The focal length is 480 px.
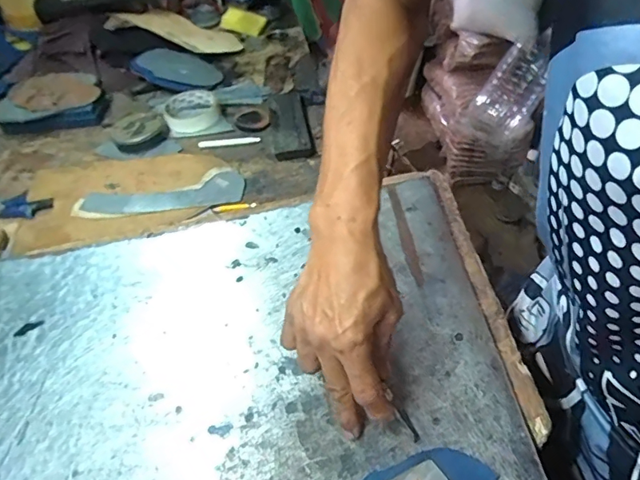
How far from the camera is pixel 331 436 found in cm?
40.5

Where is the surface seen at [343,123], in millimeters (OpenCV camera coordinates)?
(19, -93, 375)

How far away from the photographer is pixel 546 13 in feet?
5.189

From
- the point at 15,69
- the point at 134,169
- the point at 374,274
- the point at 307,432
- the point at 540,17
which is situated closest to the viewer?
the point at 374,274

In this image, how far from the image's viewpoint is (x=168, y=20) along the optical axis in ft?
3.103

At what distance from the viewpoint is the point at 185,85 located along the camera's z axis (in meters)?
0.876

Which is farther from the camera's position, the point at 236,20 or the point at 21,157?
the point at 236,20

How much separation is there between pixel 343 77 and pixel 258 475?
1.058 ft

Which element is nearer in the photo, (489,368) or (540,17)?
(489,368)

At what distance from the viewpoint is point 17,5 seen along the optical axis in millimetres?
1038

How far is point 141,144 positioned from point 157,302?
29.7 cm

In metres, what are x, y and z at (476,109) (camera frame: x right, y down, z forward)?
(0.558, -0.464, 1.637)

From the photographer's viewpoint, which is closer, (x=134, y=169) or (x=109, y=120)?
(x=134, y=169)

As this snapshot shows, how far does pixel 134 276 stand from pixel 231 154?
230 mm

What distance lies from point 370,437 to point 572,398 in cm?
18.5

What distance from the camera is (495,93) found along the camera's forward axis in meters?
1.618

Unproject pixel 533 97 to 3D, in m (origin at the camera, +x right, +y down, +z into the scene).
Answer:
(0.763, -0.512, 1.624)

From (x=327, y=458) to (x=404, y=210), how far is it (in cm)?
26.3

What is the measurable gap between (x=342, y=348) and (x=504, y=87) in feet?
5.052

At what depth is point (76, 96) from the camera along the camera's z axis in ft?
2.663

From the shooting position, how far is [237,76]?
87.8 cm

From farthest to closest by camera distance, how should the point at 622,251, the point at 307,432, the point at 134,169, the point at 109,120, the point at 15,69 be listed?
the point at 15,69 > the point at 109,120 > the point at 134,169 > the point at 307,432 > the point at 622,251

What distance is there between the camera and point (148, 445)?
0.425 m
